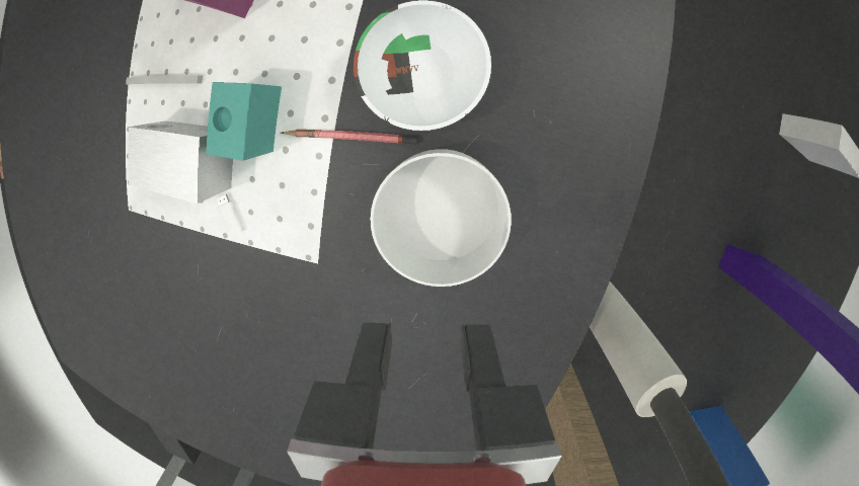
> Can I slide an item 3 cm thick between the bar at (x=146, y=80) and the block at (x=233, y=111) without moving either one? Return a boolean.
true
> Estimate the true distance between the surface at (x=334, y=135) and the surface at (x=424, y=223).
11 cm
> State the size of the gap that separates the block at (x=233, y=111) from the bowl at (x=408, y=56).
8 cm
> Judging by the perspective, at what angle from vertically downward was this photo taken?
22°
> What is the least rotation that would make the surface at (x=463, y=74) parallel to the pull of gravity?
43°
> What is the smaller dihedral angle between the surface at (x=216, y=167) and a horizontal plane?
90°
